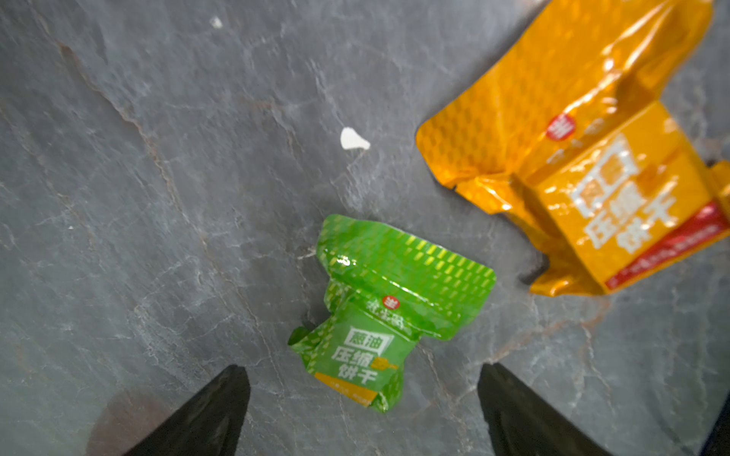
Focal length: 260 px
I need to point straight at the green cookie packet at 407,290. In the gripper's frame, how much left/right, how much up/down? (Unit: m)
0.016 meters right / 0.027 meters up
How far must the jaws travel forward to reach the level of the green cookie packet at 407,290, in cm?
1.2 centimeters
